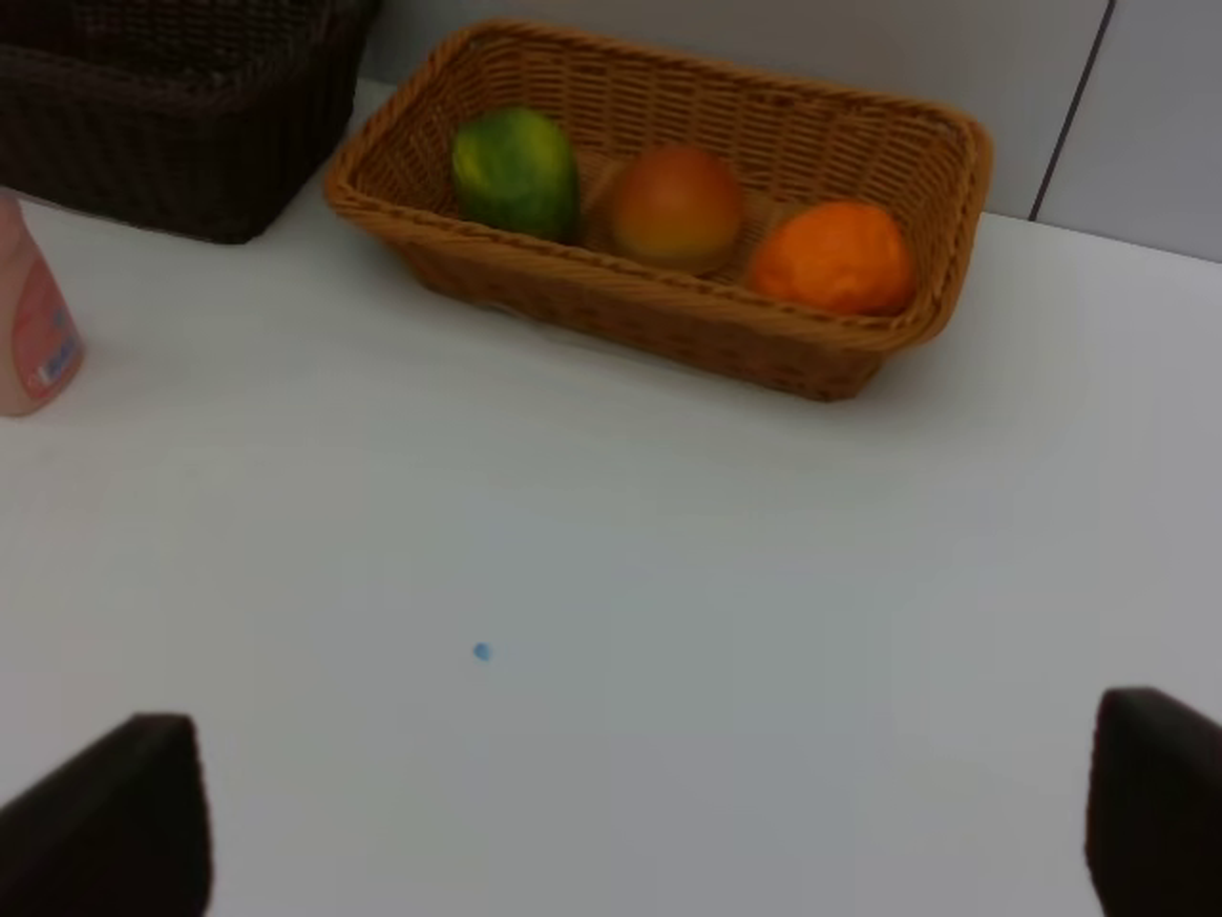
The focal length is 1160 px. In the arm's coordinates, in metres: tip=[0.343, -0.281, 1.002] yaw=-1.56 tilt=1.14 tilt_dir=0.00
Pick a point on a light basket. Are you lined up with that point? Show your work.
Light basket: at (650, 318)
Spot straight below the gripper: below the image
Offset right in the image ≈ 0.031 m
Offset up in the image ≈ 0.337 m
Image right, in the arm's axes = (cos(yaw), sin(yaw)) = (cos(-1.56), sin(-1.56)) = (0.011, -1.000)
Image up, in the arm's axes = (-sin(yaw), cos(yaw)) = (1.000, 0.011)
Move = offset right × image right + offset up × image up = 0.031 × (0.011, -1.000) + 0.337 × (1.000, 0.011) = (0.337, -0.027) m
Goal = tip + move = (0.343, -0.281) + (0.337, -0.027) = (0.680, -0.308) m
Distance to move = √(0.337² + (-0.027)²) = 0.338 m
Lined up (within 0.02 m)? 0.338 ≥ 0.02, so no
